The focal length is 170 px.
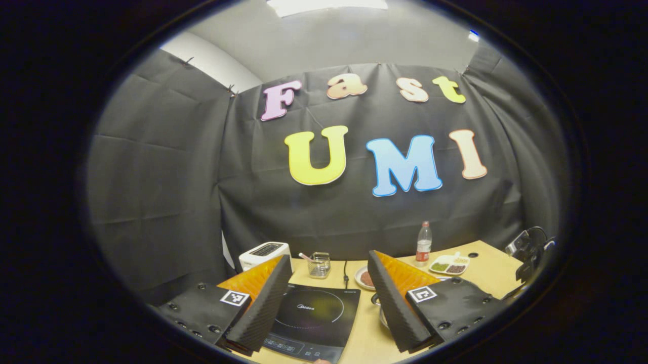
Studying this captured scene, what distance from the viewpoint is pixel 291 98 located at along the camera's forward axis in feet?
3.062

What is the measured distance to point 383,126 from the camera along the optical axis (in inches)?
30.90

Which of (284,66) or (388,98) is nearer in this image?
(388,98)

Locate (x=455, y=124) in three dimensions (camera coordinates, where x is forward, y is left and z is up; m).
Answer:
(0.670, -0.797, 0.416)

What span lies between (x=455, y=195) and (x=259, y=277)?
36.46 inches

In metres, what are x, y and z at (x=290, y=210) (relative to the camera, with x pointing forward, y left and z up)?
(0.843, 0.179, -0.153)

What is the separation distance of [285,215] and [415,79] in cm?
130.3

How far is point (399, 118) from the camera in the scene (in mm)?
766

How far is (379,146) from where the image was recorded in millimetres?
776

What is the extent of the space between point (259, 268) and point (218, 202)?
3.356 ft

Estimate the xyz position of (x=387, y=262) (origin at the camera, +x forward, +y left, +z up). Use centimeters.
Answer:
(11.8, -5.5, -7.6)

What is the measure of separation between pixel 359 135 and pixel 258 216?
0.766 m

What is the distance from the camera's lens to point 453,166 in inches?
26.17

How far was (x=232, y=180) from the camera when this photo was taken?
3.098 ft

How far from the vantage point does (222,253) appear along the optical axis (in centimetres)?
81.4

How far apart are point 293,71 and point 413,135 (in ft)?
8.378

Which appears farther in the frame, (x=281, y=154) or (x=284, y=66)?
(x=284, y=66)

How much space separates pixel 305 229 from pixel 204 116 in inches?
45.54

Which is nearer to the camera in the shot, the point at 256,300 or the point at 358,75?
the point at 256,300

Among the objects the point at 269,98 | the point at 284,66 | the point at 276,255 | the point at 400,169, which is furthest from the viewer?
the point at 284,66

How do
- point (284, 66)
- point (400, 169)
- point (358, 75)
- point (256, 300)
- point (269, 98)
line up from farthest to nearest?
1. point (284, 66)
2. point (269, 98)
3. point (358, 75)
4. point (400, 169)
5. point (256, 300)

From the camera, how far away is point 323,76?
2.986 feet

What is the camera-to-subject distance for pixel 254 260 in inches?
18.76
